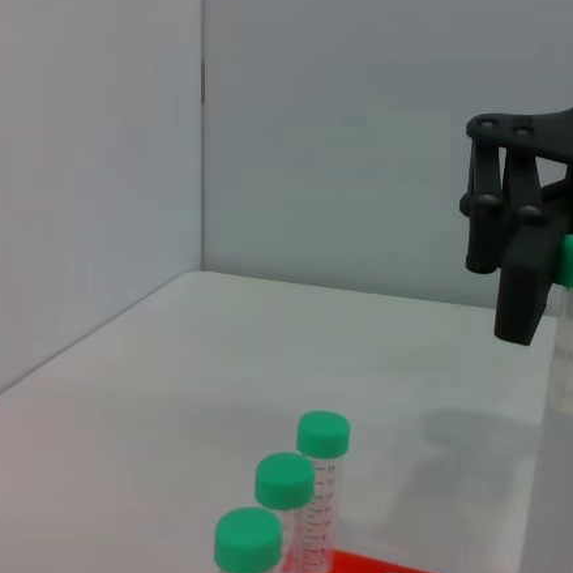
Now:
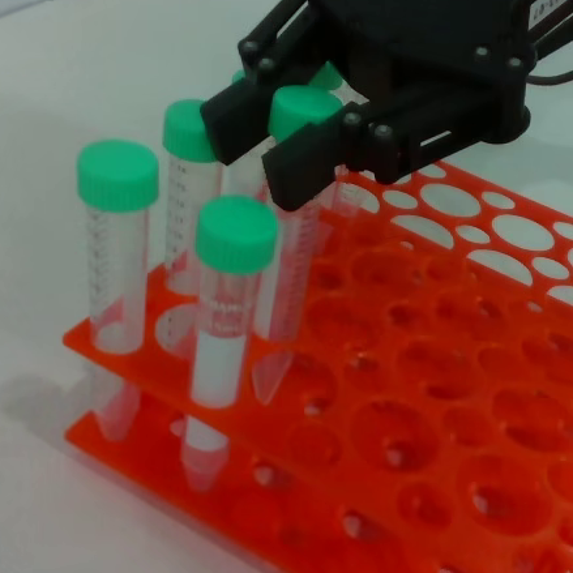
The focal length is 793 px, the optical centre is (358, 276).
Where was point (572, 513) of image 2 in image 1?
out of view
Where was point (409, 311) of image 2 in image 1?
out of view
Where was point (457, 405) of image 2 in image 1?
out of view
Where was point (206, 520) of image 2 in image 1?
out of view
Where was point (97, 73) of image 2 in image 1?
out of view
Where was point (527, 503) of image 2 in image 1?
out of view
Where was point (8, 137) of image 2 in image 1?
out of view
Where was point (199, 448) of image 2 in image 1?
out of view
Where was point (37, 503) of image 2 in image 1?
out of view
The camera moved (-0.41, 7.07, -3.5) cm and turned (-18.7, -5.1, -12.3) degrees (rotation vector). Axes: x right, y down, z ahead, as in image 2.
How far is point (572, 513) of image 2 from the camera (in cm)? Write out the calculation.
Same point in image 1: out of view, so can't triangulate
Estimated depth ~ 22.5 cm
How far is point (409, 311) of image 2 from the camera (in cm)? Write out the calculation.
Same point in image 1: out of view, so can't triangulate
Estimated depth ~ 29.3 cm
